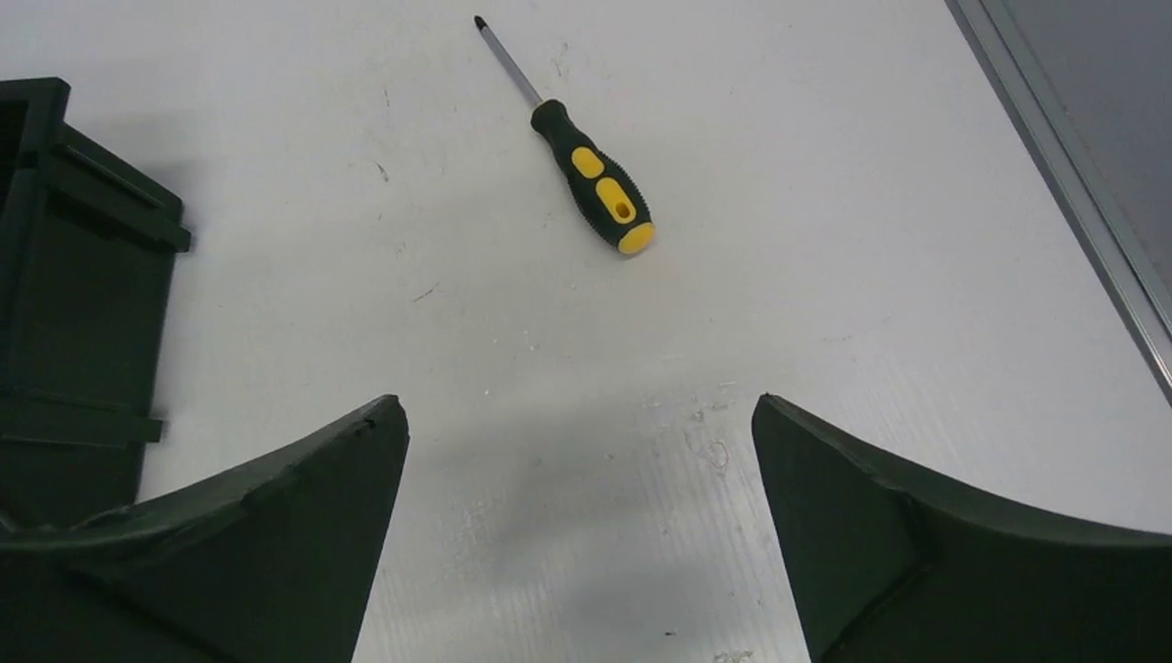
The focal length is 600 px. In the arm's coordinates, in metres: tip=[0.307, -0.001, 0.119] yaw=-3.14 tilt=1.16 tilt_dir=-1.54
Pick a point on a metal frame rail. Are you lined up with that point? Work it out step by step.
Metal frame rail: pixel (1092, 181)
Going straight down, the gripper lands at: (601, 447)
Gap right in the image ~ 0.225 m
Gap up in the image ~ 0.119 m
Image right, in the arm's axes = (cos(yaw), sin(yaw)) = (cos(-3.14), sin(-3.14)) = (-1.000, -0.002)
Image up, in the arm's axes = (-sin(yaw), cos(yaw)) = (0.002, -1.000)
Move = gap right * image right + gap up * image up = 0.225 * (-1.000, -0.002) + 0.119 * (0.002, -1.000) = (-0.225, -0.119) m
Goal = tip + move = (0.307, -0.001) + (-0.225, -0.119) = (0.082, -0.120) m
Distance to move = sqrt((-0.225)**2 + (-0.119)**2) = 0.255 m
Lined up (within 0.02 m)? 0.255 >= 0.02, so no
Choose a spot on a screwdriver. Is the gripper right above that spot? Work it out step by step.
Screwdriver: pixel (592, 178)
Going straight down, the gripper lands at: (601, 447)
Gap right in the image ~ -0.002 m
Gap up in the image ~ 0.110 m
Image right, in the arm's axes = (cos(yaw), sin(yaw)) = (cos(-3.14), sin(-3.14)) = (-1.000, -0.002)
Image up, in the arm's axes = (-sin(yaw), cos(yaw)) = (0.002, -1.000)
Move = gap right * image right + gap up * image up = -0.002 * (-1.000, -0.002) + 0.110 * (0.002, -1.000) = (0.002, -0.110) m
Goal = tip + move = (0.307, -0.001) + (0.002, -0.110) = (0.309, -0.111) m
Distance to move = sqrt(0.002**2 + (-0.110)**2) = 0.110 m
Lined up (within 0.02 m)? 0.110 >= 0.02, so no
